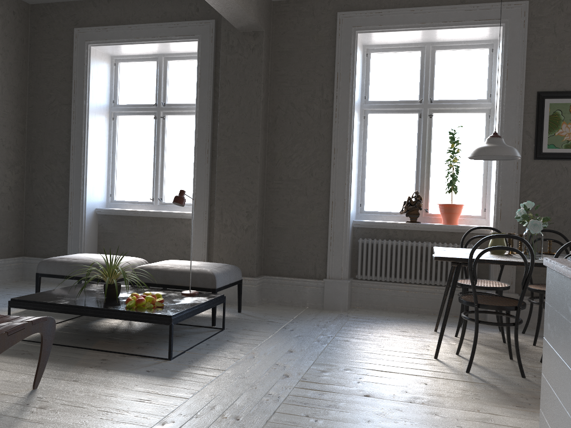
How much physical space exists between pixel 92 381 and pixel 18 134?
4160mm

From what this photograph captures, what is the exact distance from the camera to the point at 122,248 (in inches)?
230

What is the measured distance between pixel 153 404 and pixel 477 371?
2.03 m

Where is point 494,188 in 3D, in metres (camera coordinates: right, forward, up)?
(1.75, 4.59, 0.24)

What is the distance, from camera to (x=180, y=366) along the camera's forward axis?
3115 millimetres

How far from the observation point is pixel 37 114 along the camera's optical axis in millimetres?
5871

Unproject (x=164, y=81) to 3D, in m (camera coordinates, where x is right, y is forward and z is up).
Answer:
(-1.70, 5.88, 1.58)

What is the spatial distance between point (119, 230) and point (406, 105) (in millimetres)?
3586

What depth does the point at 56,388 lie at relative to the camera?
269 centimetres

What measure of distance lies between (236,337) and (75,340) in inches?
45.6

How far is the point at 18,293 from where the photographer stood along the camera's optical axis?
202 inches

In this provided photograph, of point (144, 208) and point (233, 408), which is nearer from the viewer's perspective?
point (233, 408)

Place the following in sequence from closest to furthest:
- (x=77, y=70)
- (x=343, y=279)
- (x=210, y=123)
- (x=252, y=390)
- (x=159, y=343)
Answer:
(x=252, y=390) < (x=159, y=343) < (x=343, y=279) < (x=210, y=123) < (x=77, y=70)

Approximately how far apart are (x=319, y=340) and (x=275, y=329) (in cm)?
48

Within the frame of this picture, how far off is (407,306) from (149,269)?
2532mm

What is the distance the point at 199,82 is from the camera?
5299 mm

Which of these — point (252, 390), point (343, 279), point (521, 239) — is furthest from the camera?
point (343, 279)

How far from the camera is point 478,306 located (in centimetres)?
322

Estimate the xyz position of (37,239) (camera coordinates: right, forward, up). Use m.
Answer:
(-3.22, 5.89, -0.30)

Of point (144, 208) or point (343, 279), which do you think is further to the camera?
point (144, 208)

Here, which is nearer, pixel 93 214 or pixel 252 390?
pixel 252 390

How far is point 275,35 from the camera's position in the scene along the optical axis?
16.8 feet

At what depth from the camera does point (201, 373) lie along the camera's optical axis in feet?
9.82
